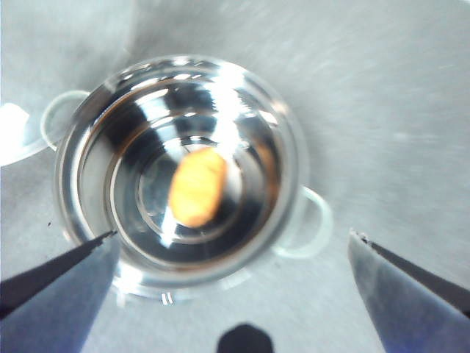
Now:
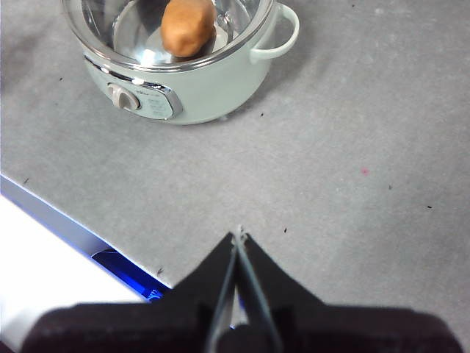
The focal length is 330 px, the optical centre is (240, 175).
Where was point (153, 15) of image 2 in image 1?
[155, 153]
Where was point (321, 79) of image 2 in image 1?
[341, 220]
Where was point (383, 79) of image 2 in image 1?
[408, 221]
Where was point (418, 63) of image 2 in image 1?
[445, 202]
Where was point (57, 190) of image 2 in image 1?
out of view
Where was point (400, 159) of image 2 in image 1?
hidden
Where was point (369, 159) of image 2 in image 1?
hidden
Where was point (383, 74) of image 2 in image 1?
[408, 215]
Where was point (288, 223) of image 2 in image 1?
out of view
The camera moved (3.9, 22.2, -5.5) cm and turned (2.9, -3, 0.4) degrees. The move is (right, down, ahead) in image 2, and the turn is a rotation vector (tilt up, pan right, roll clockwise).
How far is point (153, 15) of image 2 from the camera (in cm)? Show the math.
Same point in image 1: (155, 153)
Lens distortion: small
Without the rotation = (155, 153) rotated by (-2.9, 3, -0.4) degrees = (173, 170)
Disparity in y = 170 − 15 = 155 px
Pixels from centre = 170 − 175 = -5 px
Depth = (focal length × move down − pixels from centre × move ahead) ÷ disparity = (330 × 22.2 − (-5) × (-5.5)) ÷ 155 = (7326 − 27.5) ÷ 155 = 7298.5 ÷ 155 = 47.1 cm
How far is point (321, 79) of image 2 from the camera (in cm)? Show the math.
Same point in image 1: (341, 220)
Lens distortion: small
Without the rotation = (341, 220) rotated by (-2.9, 3, -0.4) degrees = (362, 237)
Disparity in y = 237 − 79 = 158 px
Pixels from centre = 237 − 175 = 62 px
Depth = (focal length × move down − pixels from centre × move ahead) ÷ disparity = (330 × 22.2 − 62 × (-5.5)) ÷ 158 = (7326 − (-341)) ÷ 158 = 7667 ÷ 158 = 48.5 cm
